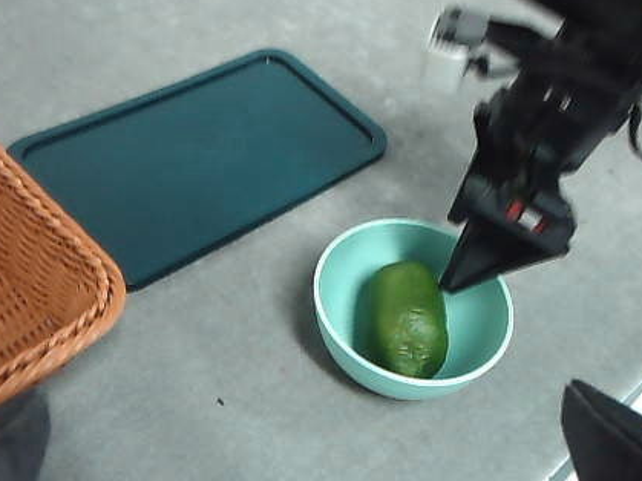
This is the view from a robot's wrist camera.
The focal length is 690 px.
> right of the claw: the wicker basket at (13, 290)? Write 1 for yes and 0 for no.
0
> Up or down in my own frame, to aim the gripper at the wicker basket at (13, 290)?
For pointing at the wicker basket at (13, 290), the required vertical shift in the tool frame is down.
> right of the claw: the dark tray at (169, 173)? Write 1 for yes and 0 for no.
0
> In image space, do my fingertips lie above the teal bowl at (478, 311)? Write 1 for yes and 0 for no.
0.
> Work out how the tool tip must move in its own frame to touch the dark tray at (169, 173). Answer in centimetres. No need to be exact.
Measured from the fingertips in the end effector's frame, the dark tray at (169, 173) lies 11 cm to the left, 7 cm down and 41 cm forward.
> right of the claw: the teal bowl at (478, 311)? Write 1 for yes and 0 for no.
1
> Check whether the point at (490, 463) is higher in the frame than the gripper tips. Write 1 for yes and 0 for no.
0.
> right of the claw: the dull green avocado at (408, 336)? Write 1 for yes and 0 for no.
1
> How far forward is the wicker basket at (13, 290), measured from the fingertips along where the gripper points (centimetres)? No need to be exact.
Approx. 29 cm.
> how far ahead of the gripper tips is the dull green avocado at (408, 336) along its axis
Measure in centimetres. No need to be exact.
26 cm from the fingertips.
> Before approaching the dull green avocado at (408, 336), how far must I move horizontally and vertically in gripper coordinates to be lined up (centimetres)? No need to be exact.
It's 6 cm to the right and 13 cm down.
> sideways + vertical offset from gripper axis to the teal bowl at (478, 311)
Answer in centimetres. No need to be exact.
The sideways and vertical offset from the gripper's axis to the teal bowl at (478, 311) is 11 cm to the right and 13 cm down.
